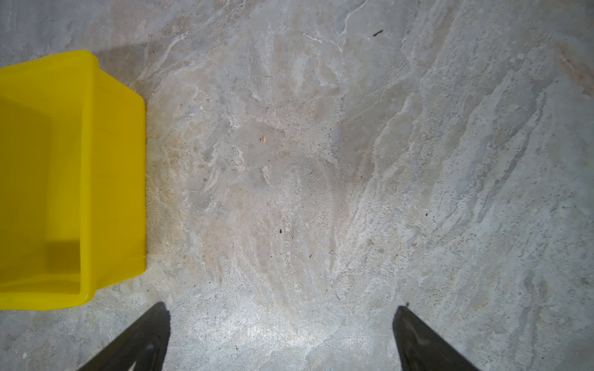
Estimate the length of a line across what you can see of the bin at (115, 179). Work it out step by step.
Actual size: about 24.2 cm
Edges: (73, 51), (73, 306)
Size in the image = 306 - 51 = 255 px
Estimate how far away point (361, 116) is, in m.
0.231
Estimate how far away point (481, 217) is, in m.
0.202
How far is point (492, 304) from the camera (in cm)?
19.6
